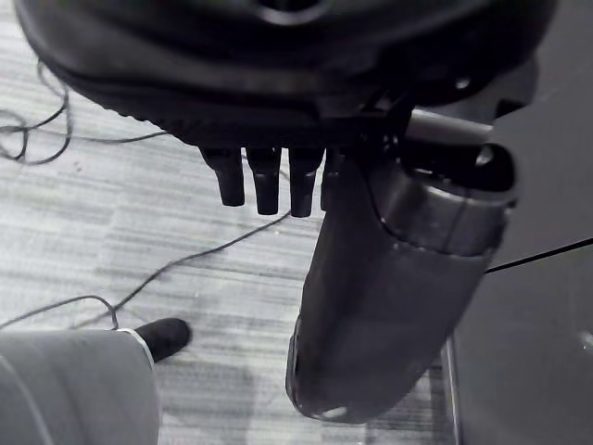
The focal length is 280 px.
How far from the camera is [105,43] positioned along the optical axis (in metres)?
0.041

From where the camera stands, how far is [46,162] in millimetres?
610

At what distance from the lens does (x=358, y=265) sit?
6.2 centimetres

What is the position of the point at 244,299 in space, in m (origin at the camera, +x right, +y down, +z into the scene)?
(-0.142, 0.137, 0.599)

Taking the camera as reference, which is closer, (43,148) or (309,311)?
(309,311)

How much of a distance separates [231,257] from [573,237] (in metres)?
0.557

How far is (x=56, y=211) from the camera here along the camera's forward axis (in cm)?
58.2

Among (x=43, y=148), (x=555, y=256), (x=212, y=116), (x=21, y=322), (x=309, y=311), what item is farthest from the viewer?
(x=43, y=148)

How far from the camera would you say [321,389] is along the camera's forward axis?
0.290 ft

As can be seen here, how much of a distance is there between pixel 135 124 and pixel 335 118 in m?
0.804

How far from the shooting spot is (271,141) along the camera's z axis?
7.4cm

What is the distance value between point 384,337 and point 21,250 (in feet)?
2.483

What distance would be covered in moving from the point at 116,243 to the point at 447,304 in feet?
2.237

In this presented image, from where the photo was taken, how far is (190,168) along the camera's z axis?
2.222ft

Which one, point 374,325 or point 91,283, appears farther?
point 91,283

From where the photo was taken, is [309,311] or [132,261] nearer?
[309,311]

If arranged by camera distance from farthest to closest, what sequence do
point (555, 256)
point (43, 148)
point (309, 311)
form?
1. point (43, 148)
2. point (555, 256)
3. point (309, 311)

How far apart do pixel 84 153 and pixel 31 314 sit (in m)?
0.354

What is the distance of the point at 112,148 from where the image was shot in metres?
0.652

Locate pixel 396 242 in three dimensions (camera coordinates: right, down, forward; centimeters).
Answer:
(1.7, 0.1, 5.5)

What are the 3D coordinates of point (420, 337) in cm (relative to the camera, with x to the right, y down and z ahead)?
(2.7, 2.5, 6.9)

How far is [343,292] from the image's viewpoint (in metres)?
0.067

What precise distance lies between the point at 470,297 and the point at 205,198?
667mm
